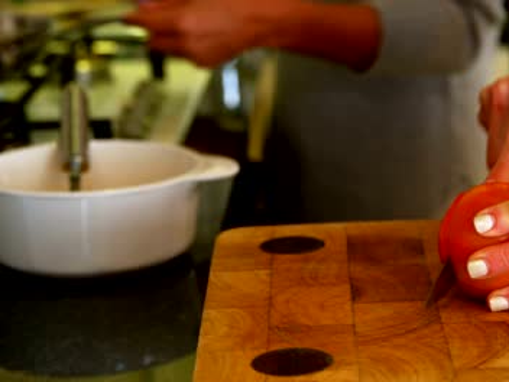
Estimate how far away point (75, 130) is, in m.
1.191
